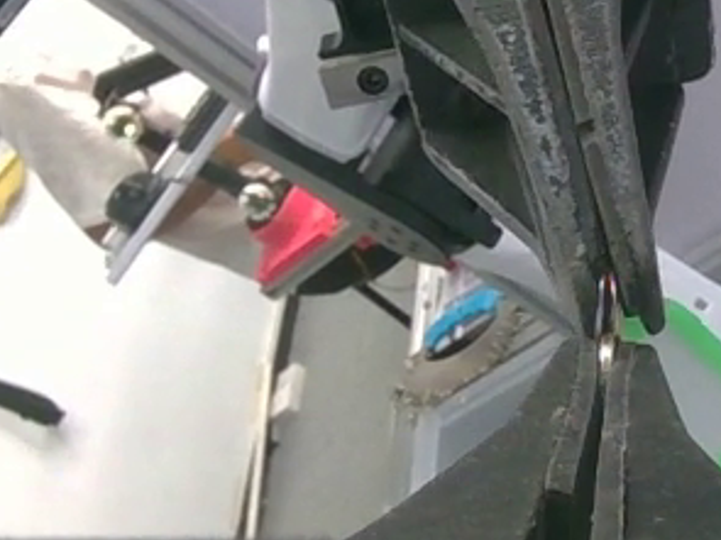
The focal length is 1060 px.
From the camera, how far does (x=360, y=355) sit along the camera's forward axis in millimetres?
3114

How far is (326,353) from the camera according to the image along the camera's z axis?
10.820 feet

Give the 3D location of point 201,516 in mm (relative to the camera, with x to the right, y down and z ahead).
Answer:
(-396, 650, 3037)

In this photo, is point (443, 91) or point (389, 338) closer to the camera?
point (443, 91)

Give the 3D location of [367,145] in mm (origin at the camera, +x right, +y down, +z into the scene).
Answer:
(5, -60, 527)

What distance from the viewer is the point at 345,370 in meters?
3.124

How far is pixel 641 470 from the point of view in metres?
0.093

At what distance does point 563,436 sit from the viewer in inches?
4.13

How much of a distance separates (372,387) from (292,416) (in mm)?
412

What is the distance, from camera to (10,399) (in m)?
2.876

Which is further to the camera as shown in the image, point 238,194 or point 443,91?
point 238,194

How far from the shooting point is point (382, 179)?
20.98 inches

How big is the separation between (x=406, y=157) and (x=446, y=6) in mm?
342

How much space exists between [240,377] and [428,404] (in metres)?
2.256

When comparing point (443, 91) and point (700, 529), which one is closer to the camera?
point (700, 529)

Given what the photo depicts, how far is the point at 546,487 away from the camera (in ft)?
0.298

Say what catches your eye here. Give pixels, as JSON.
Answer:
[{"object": "silvery keyring", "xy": [604, 355]}]

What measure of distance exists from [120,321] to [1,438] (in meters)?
0.504
